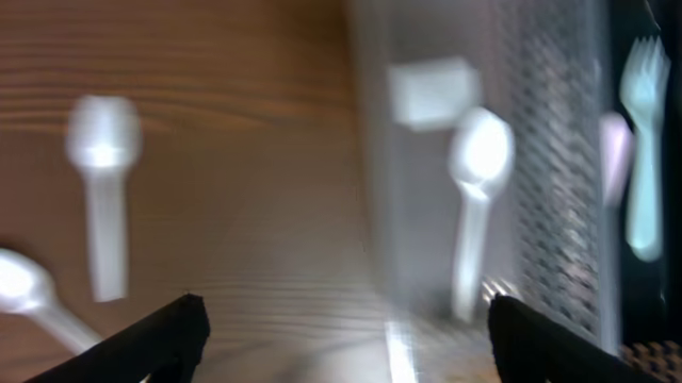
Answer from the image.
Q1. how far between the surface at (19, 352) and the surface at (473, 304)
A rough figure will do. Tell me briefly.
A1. That's roughly 39 cm.

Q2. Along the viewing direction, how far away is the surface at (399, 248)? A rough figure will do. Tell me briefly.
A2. It's 29 cm away.

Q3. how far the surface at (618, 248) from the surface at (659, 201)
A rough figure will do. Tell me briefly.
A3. Around 5 cm.

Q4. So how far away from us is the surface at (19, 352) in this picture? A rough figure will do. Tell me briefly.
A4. Looks like 29 cm.

